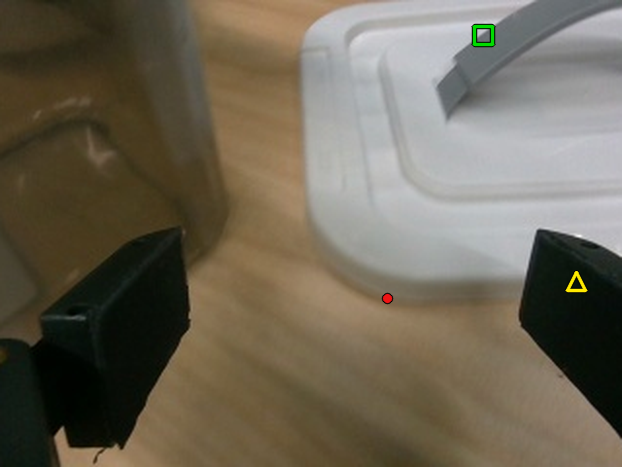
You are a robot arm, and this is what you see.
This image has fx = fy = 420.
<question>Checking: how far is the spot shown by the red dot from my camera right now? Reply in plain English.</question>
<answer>From where the picture was taken, the spot shown by the red dot is about 14.0 cm away.</answer>
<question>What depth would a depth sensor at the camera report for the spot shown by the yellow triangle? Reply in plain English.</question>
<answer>The estimated depth of the spot shown by the yellow triangle from the camera is 7.8 cm.</answer>
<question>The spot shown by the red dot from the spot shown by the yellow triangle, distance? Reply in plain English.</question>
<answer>distance from the spot shown by the red dot to the spot shown by the yellow triangle is roughly 6.8 cm</answer>
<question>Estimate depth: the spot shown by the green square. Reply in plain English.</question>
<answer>Seen from the camera, the spot shown by the green square lies at a depth of 16.9 cm.</answer>
